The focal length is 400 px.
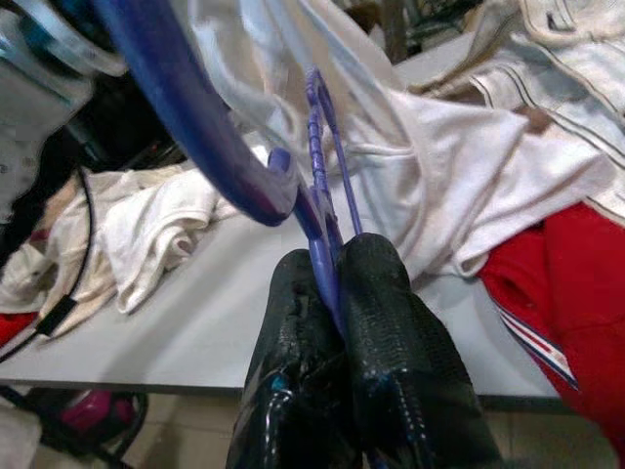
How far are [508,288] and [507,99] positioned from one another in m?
0.142

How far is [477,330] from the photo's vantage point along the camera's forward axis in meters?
0.212

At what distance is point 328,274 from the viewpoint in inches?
2.95

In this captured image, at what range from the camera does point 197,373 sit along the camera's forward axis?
0.295 metres

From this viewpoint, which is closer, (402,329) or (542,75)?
(402,329)

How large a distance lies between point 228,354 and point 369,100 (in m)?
0.210

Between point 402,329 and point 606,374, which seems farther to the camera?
point 606,374

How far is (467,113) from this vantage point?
22.0cm

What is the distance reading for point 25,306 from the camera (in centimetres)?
49.4

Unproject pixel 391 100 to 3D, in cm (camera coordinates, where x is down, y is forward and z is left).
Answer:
(-7.1, 21.8, -4.3)

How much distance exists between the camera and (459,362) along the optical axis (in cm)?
6.1

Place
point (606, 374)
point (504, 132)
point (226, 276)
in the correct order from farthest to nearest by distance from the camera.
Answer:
1. point (226, 276)
2. point (504, 132)
3. point (606, 374)

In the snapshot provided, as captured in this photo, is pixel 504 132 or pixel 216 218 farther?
pixel 216 218

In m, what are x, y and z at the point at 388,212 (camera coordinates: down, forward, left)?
(-0.010, 0.235, -0.045)

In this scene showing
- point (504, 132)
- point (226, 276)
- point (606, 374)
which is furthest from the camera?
point (226, 276)

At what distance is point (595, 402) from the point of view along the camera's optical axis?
0.507 ft

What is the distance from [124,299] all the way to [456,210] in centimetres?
34.3

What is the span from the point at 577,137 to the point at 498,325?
12.2 cm

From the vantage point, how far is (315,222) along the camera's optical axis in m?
0.081

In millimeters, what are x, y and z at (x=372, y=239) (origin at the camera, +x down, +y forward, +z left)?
(2, 83, -13)

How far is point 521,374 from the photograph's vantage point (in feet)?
0.609

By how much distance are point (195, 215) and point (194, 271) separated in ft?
0.322

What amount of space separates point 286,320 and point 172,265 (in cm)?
40.2
